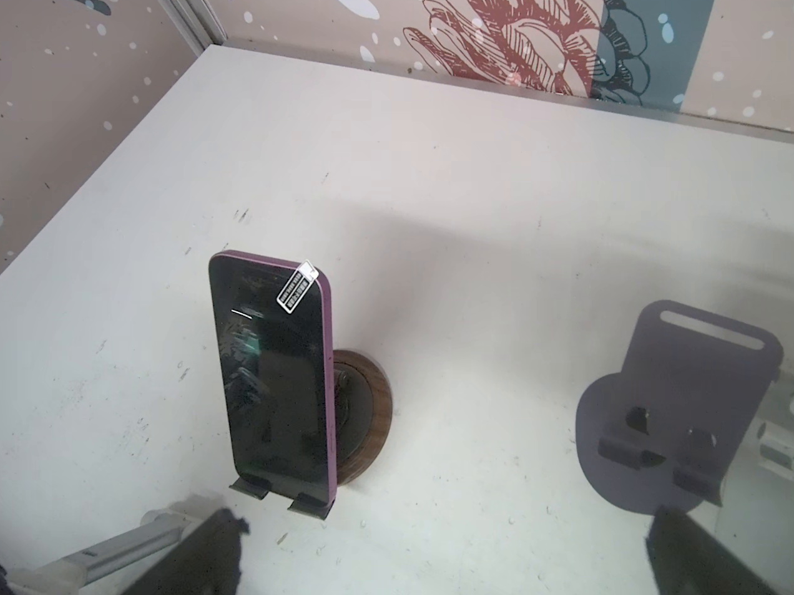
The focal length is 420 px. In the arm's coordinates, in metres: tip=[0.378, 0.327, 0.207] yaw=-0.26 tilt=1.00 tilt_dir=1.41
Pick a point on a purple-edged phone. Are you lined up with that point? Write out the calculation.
Purple-edged phone: at (270, 297)
Where the gripper would land, going straight down: (496, 546)
Error right in the image ≈ -0.106 m
Error up in the image ≈ 0.103 m
Image right, in the arm's axes = (cos(yaw), sin(yaw)) = (cos(-0.26), sin(-0.26)) = (0.966, -0.257)
Image up, in the arm's axes = (-sin(yaw), cos(yaw)) = (0.257, 0.966)
Move = error right × image right + error up × image up = -0.106 × (0.966, -0.257) + 0.103 × (0.257, 0.966) = (-0.076, 0.127) m
Goal = tip + move = (0.378, 0.327) + (-0.076, 0.127) = (0.302, 0.454) m
Distance to move = √((-0.076)² + 0.127²) = 0.148 m
Lined up (within 0.02 m)? 0.148 ≥ 0.02, so no
